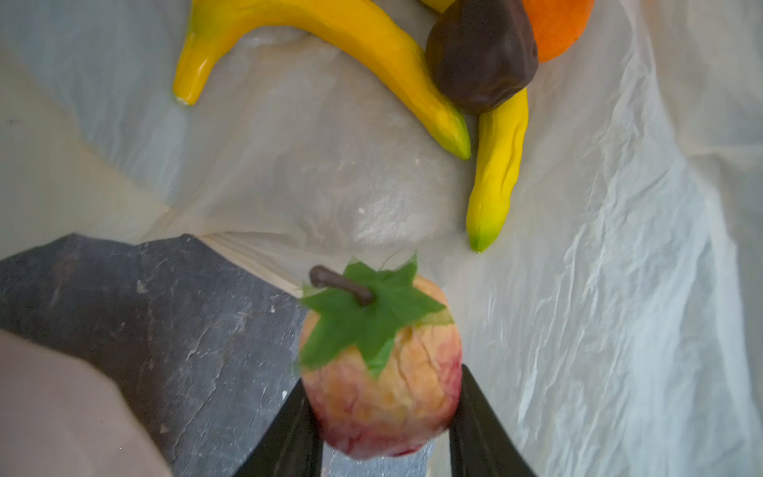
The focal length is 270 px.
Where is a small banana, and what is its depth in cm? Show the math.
Location: (504, 121)
Edges: (477, 167), (518, 172)
Span in the image = sqrt((518 - 477)**2 + (172 - 167)**2) = 41 px
Real span ~ 2.8 cm
Depth = focal length * real span / span in the image = 270 * 2.8 / 41 = 18.4 cm
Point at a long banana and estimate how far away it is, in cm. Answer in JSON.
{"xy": [351, 24], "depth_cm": 15.5}
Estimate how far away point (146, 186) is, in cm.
16.2
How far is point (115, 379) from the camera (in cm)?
16.6
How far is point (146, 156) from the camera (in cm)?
16.1
